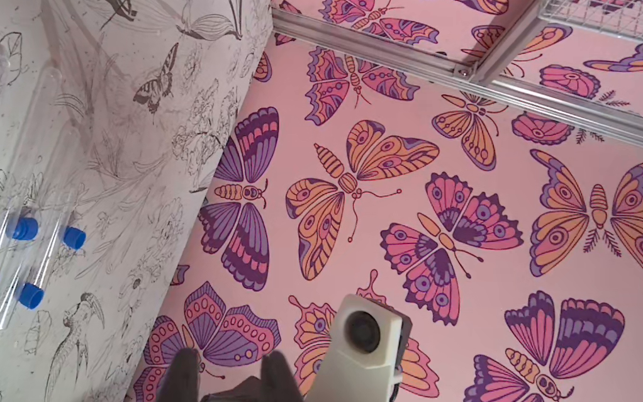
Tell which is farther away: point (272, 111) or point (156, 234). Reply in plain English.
Out of point (272, 111) and point (156, 234), the one further from the camera is point (272, 111).

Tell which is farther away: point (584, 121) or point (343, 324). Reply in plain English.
Out of point (584, 121) and point (343, 324), the one further from the camera is point (584, 121).

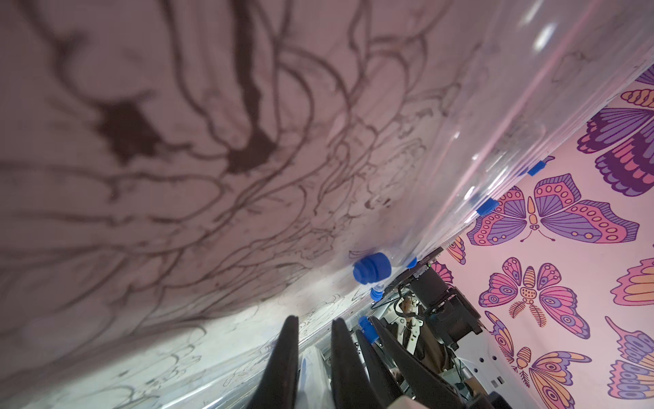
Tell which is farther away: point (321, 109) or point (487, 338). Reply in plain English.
Out of point (321, 109) and point (487, 338), the one further from the camera is point (487, 338).

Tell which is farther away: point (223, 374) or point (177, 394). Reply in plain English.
Out of point (223, 374) and point (177, 394), the one further from the camera is point (223, 374).

